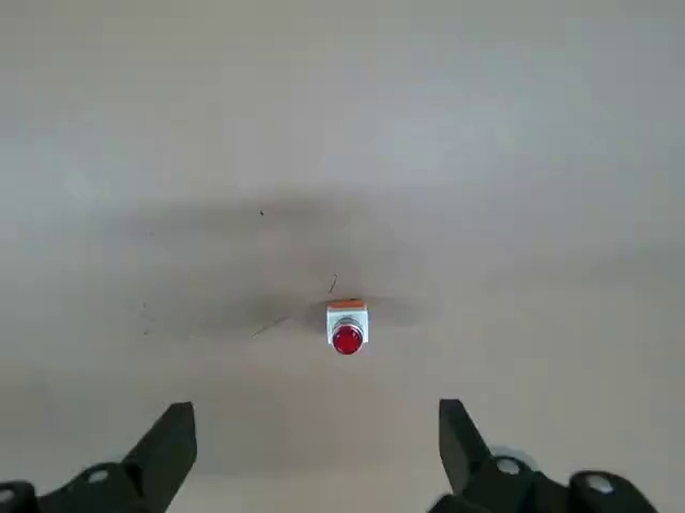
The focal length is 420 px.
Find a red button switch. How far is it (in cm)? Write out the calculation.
Position in the image: (348, 339)
Opposite edges: (347, 324), (347, 354)
Size in pixels = 354 - 324 = 30 px
Actual size ≈ 2.4 cm
Depth = focal length × actual size / size in pixels = 420 × 2.4 / 30 = 33.6 cm
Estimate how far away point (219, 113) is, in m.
0.384
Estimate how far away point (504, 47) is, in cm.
36.8
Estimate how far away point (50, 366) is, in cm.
43.6
